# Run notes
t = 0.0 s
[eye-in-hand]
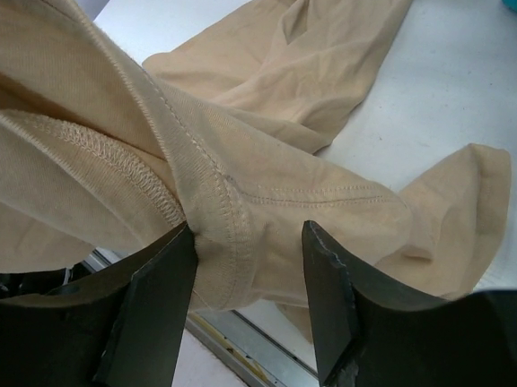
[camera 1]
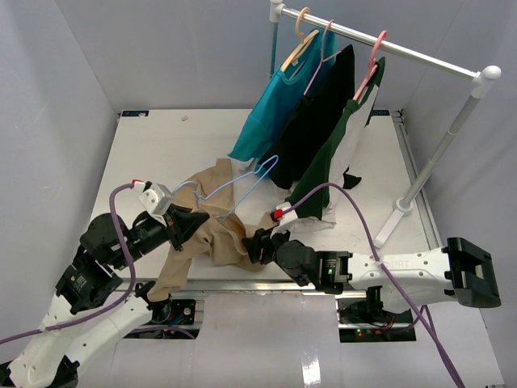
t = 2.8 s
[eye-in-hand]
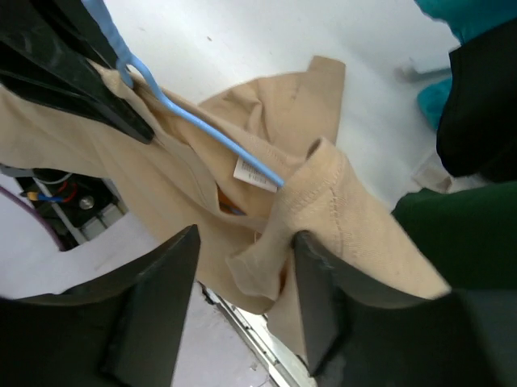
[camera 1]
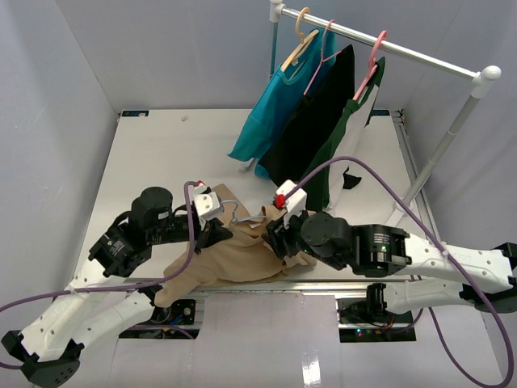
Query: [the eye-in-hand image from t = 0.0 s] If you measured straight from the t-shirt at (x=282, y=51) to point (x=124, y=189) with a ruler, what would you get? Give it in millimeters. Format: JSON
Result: {"estimate_mm": 300}
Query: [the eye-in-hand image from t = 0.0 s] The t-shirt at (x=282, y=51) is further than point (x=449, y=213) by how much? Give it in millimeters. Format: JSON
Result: {"estimate_mm": 123}
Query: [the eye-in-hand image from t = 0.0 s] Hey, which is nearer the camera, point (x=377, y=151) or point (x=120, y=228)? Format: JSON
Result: {"estimate": "point (x=120, y=228)"}
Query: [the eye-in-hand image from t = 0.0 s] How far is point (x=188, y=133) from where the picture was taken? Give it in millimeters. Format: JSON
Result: {"estimate_mm": 129}
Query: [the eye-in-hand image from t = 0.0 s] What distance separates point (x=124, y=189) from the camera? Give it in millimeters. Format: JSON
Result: {"estimate_mm": 137}
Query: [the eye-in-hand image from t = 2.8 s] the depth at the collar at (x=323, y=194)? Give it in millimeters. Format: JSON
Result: {"estimate_mm": 139}
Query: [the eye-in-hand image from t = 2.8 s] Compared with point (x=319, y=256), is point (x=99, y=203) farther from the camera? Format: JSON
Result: {"estimate": true}
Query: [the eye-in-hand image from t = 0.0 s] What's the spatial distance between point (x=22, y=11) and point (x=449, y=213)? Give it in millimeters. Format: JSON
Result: {"estimate_mm": 274}
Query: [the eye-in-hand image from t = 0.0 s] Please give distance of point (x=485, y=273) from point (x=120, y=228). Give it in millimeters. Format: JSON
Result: {"estimate_mm": 252}
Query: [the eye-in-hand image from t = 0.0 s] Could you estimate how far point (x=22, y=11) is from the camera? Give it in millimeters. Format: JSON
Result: {"estimate_mm": 119}
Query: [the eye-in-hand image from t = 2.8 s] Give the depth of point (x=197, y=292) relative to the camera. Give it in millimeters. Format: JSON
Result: {"estimate_mm": 413}
